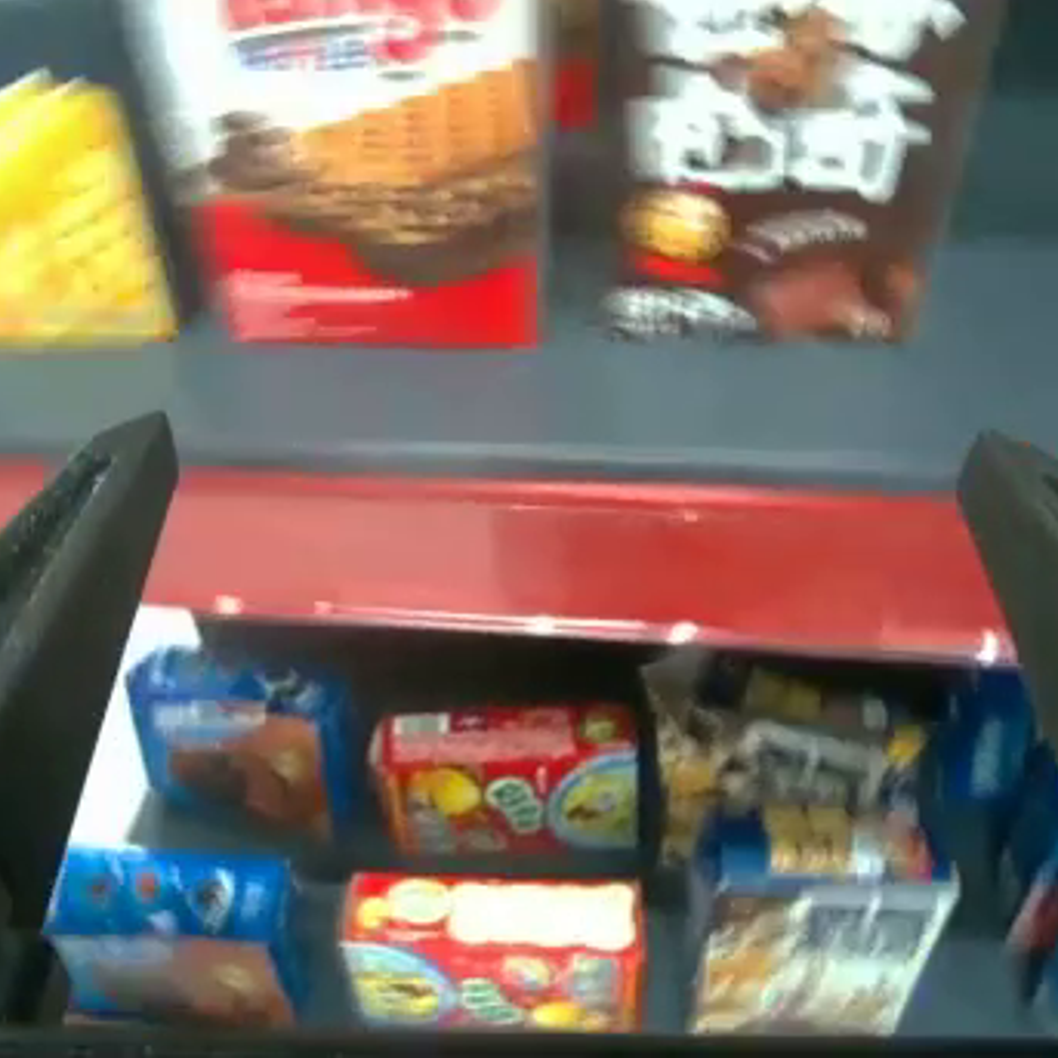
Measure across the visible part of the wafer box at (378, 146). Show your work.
Real span ≈ 10.3 cm
Edge pixels: (168, 146), (541, 146)
Apparent span = 541 - 168 = 373 px
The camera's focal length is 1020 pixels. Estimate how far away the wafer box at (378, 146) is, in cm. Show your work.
Depth = focal length · real span / apparent span = 1020 · 10.3 / 373 = 28.2 cm
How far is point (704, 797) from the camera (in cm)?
55.3
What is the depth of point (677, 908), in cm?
57.9
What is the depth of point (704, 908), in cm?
47.4
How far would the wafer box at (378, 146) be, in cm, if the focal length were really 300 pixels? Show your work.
Depth = focal length · real span / apparent span = 300 · 10.3 / 373 = 8.3 cm
